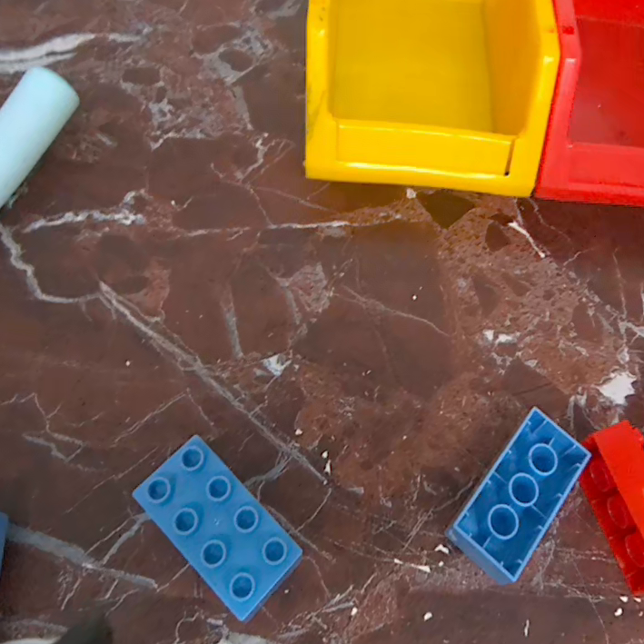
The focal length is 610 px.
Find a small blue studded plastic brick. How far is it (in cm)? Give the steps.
Pixel: (194, 500)
Opposite edges: (162, 466), (274, 589)
Apparent size = √((274 − 162)² + (589 − 466)²) = 166 px
Real size ≈ 6.4 cm
Depth = focal length × real size ÷ apparent size = 610 × 6.4 ÷ 166 = 23.5 cm
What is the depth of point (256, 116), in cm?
34.9
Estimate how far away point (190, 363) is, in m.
0.283
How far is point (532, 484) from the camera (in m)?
0.264
